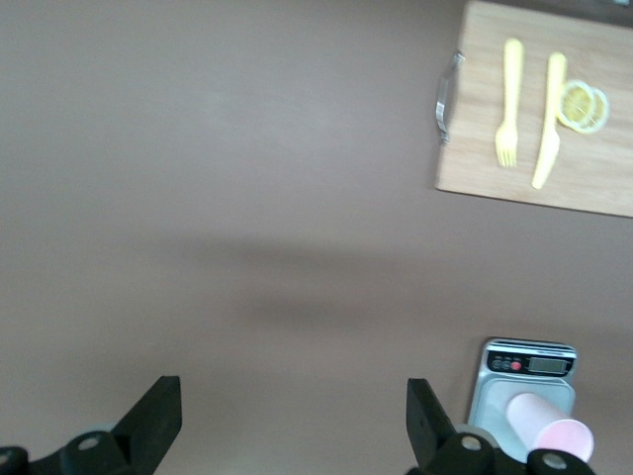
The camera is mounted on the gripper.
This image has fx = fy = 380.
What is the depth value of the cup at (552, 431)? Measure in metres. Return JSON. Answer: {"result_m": 0.468}
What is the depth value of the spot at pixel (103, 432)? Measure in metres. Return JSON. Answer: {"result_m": 0.110}
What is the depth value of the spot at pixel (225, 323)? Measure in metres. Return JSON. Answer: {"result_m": 0.533}
